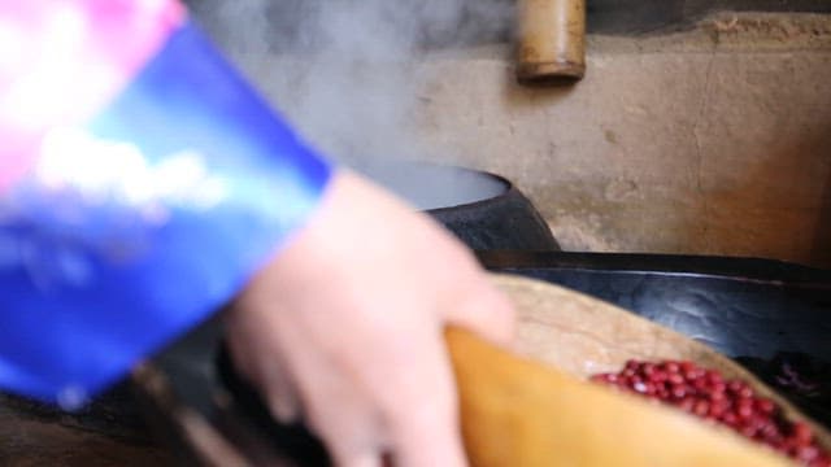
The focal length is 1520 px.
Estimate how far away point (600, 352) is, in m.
1.13
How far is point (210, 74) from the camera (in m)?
0.89
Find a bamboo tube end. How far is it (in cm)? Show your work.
Position in the image: (551, 73)
Endpoints: (517, 74), (584, 70)
Span in pixels = sqrt((584 - 517)^2 + (74 - 70)^2) = 67 px
Real span: about 8.4 cm
Distance from the camera = focal length * real span / span in pixels = 1520 * 8.4 / 67 = 190.6 cm
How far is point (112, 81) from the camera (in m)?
0.87
